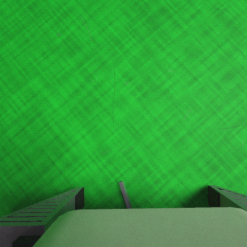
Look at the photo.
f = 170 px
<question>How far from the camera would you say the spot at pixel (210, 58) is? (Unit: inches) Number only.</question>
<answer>6</answer>
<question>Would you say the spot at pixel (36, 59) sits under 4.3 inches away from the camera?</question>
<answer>No</answer>
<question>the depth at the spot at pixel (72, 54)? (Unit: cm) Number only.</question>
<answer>16</answer>
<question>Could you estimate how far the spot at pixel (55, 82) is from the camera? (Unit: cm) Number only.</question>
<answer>16</answer>
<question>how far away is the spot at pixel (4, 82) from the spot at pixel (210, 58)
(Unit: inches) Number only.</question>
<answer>7</answer>
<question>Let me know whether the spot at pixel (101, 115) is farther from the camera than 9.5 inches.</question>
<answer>No</answer>
